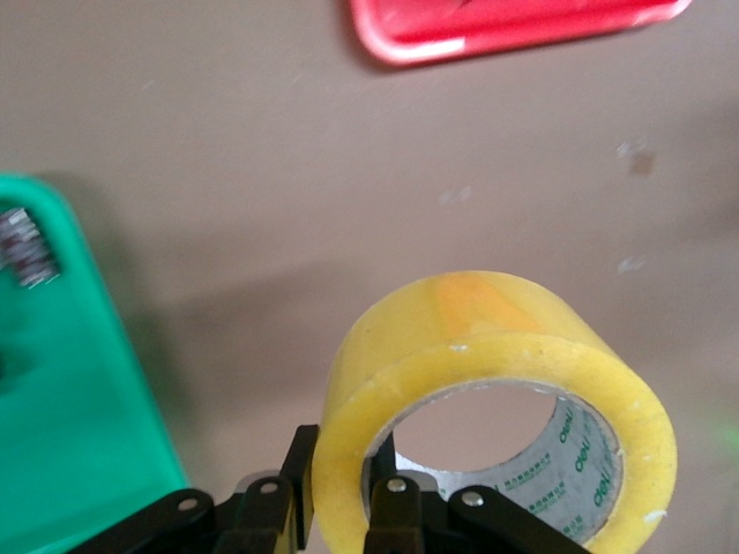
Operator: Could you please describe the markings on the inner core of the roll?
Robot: The pale inner core has repeated green printed lettering on it.
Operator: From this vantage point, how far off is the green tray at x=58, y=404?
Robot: 36 cm
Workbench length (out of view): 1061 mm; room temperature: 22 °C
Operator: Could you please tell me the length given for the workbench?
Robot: 1061 mm
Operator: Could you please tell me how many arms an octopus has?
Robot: An octopus has eight arms.
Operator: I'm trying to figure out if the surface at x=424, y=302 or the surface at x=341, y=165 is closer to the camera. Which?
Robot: The surface at x=424, y=302
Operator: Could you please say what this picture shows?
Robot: A black gripper holds a roll of tape above a brownish surface, with parts of a green tray and a red plastic item at the edges.
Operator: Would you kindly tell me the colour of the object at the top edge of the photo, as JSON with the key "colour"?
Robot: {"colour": "red"}
